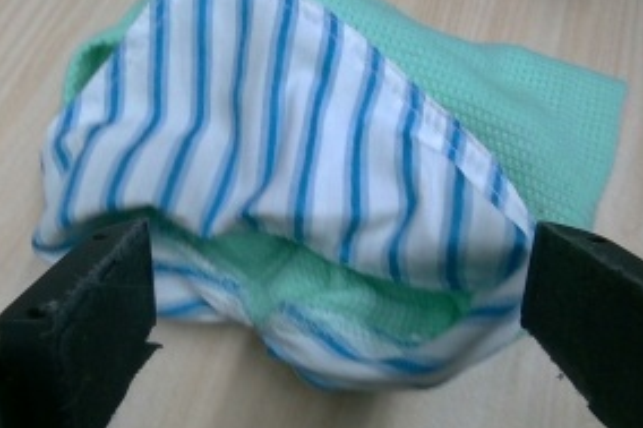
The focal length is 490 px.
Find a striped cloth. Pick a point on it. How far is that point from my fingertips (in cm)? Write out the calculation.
Where the fingertips would meet: pixel (338, 250), depth ≈ 11.4 cm
Striped cloth: pixel (247, 132), depth ≈ 13.4 cm
Ahead = object depth - fingertip depth = 13.4 - 11.4 = 2.0 cm
Right of the fingertips ≈ -2.3 cm
Down from the fingertips ≈ -3.1 cm
Straight-line distance = √(ahead² + right² + down²) = √(2.0² + (-2.3)² + (-3.1)²) = 4.3 cm
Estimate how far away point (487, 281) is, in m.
0.104
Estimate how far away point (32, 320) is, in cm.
6.4
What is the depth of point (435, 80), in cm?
14.3
